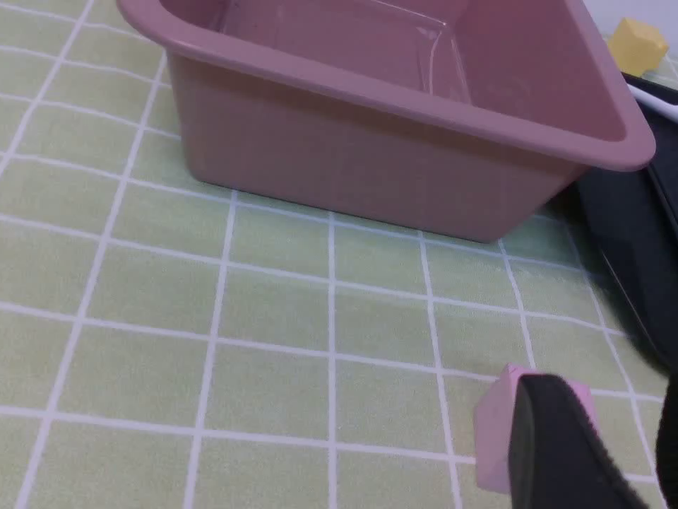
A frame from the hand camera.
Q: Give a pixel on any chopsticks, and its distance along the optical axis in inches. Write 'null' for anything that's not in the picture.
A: null
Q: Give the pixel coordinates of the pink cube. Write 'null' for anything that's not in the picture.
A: (496, 430)
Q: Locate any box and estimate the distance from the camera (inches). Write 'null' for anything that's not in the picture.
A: (365, 155), 11 inches
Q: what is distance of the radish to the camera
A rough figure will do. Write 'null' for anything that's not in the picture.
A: null
